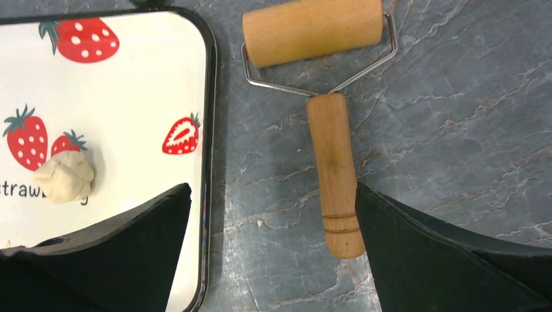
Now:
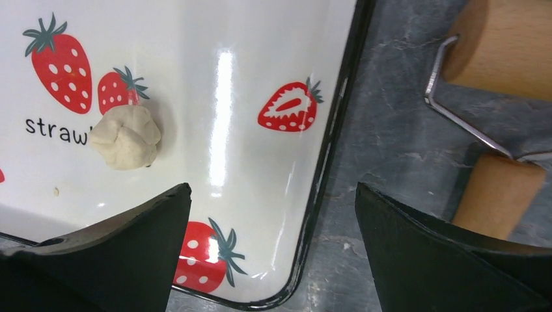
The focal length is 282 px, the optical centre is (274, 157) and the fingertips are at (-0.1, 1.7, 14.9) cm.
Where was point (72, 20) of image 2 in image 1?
[38, 106]
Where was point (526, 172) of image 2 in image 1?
[326, 96]
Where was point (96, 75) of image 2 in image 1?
[51, 140]
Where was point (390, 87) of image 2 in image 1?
[237, 89]
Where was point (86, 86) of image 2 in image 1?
[43, 149]
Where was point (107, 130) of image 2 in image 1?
[46, 167]
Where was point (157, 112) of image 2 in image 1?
[92, 159]
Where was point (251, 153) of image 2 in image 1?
[161, 174]
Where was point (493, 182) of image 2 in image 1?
[312, 113]
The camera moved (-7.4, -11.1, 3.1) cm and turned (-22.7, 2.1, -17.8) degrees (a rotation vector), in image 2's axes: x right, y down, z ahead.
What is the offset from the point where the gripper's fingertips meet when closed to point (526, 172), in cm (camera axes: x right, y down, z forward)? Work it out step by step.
In image 1: (326, 96)
Lens distortion: small
Without the rotation = (326, 96) rotated by (22.7, -2.1, 17.8) degrees = (362, -14)
Disparity in y = -14 − 172 = -186 px
Pixels from centre = -14 − 157 = -171 px
Depth = (focal length × move down − pixels from centre × move ahead) / disparity = (282 × (-11.1) − (-171) × 3.1) / (-186) = (-3130.2 − (-530.1)) / (-186) = -2600.1 / (-186) = 14.0 cm
Right of the camera ≈ 12.7 cm
Down from the camera ≈ 0.8 cm
Offset = (right, down, depth) − fingertips = (12.7, 0.8, 14.0) − (-0.1, 1.7, 14.9) = (12.8, -0.9, -0.9) cm
Would the fingertips close on that exact spot? no
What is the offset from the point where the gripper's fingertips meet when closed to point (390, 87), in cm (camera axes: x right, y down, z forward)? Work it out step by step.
In image 1: (237, 89)
Lens distortion: small
Without the rotation = (237, 89) rotated by (22.7, -2.1, 17.8) degrees = (265, -61)
Disparity in y = -61 − 87 = -148 px
Pixels from centre = -61 − 157 = -218 px
Depth = (focal length × move down − pixels from centre × move ahead) / disparity = (282 × (-11.1) − (-218) × 3.1) / (-148) = (-3130.2 − (-675.8)) / (-148) = -2454.4 / (-148) = 16.6 cm
Right of the camera = (x − centre x) × depth / focal length = (390 − 274) × 16.6 / 282 = 6.8 cm
Down from the camera = (y − centre y) × depth / focal length = (87 − 157) × 16.6 / 282 = -4.1 cm
Offset = (right, down, depth) − fingertips = (6.8, -4.1, 16.6) − (-0.1, 1.7, 14.9) = (6.9, -5.8, 1.7) cm
Would the fingertips close on that exact spot? no
